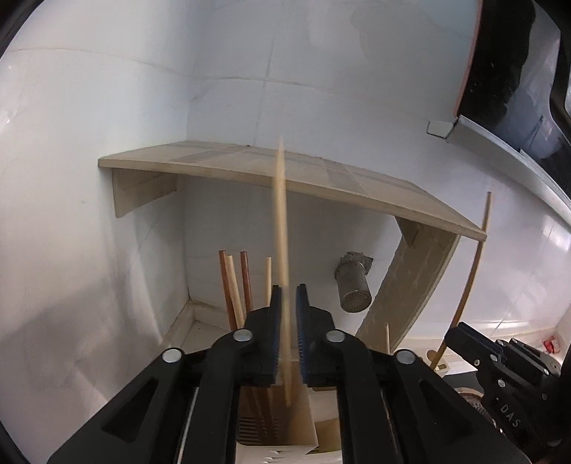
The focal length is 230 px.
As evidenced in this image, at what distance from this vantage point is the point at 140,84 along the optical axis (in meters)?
0.159

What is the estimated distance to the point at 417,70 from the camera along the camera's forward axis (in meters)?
0.208

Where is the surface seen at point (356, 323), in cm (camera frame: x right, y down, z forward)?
(12.9, 16.6, 37.7)

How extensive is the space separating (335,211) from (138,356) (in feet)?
1.114

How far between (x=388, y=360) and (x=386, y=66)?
0.317 m

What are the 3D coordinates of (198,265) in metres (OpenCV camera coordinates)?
(-0.150, 0.056, 0.367)

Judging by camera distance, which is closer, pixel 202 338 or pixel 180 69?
pixel 180 69

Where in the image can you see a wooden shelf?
[196, 160]

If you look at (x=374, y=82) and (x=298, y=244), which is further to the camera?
(x=298, y=244)

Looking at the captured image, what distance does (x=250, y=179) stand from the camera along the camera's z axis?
0.130 meters

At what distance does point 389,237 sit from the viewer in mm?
312

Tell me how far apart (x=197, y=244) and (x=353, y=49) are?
0.371m

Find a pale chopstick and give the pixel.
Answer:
(281, 223)

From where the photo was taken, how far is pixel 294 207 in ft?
1.015

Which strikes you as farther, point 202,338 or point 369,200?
point 202,338

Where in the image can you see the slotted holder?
(277, 434)

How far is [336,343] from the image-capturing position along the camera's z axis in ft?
0.234

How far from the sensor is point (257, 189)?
0.999 ft

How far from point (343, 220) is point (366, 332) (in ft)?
0.524

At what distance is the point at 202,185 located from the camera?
1.014 ft
